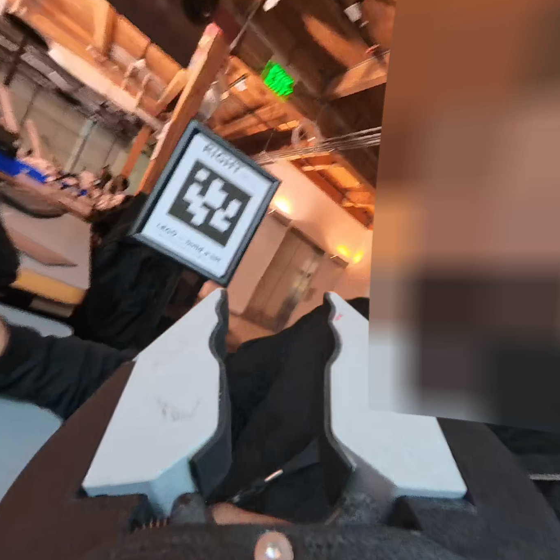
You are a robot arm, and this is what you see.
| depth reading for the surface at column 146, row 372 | 0.3 ft. |
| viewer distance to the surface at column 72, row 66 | 17.8 ft. |
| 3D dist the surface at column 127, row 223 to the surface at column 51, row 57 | 18.9 ft. |
